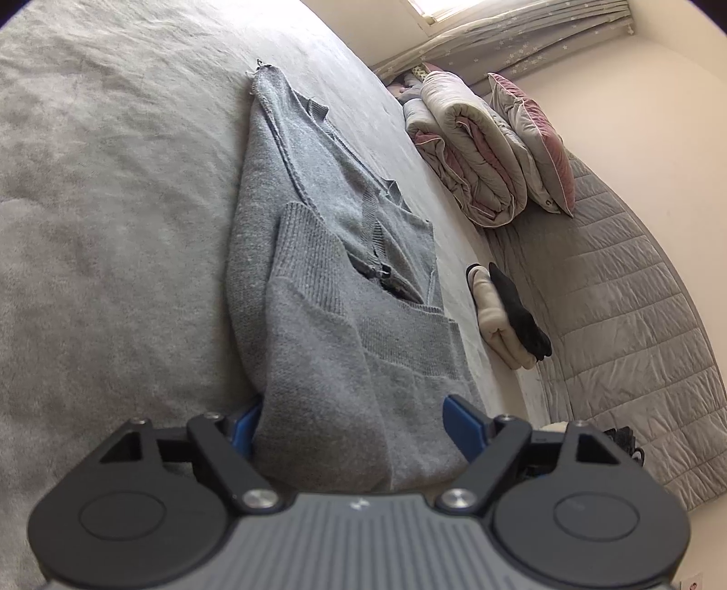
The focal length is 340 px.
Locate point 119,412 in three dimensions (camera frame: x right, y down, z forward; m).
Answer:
(-0.077, 0.030, 0.087)

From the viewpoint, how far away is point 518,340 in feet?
1.82

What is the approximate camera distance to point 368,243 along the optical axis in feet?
0.94

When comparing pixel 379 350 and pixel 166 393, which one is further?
pixel 379 350

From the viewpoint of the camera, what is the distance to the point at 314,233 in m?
0.18

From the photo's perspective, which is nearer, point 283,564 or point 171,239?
point 283,564

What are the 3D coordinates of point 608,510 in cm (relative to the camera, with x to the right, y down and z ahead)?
(5.1, 3.9, 4.7)

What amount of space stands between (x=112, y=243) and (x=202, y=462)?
0.09 metres

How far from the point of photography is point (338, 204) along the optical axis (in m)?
0.27

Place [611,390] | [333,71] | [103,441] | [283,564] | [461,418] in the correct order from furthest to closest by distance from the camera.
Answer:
[611,390] > [333,71] > [461,418] > [103,441] > [283,564]

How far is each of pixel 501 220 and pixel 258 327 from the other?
45.02 inches

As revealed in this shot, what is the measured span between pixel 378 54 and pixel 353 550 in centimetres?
243.6

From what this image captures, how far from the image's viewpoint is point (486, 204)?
3.500ft

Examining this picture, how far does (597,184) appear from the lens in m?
1.08

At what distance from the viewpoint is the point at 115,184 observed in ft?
0.36

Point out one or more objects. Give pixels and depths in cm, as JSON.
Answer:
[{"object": "grey knit sweater", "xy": [327, 254], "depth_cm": 17.7}, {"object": "rolled duvet", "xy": [473, 149], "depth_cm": 92.0}, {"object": "pink pillow", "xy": [536, 136], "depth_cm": 87.1}, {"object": "grey bed", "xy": [99, 218], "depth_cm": 10.1}, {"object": "quilted headboard", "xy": [627, 290], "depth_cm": 84.8}]

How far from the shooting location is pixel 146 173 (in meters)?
0.13

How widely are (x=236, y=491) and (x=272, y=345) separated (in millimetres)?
64
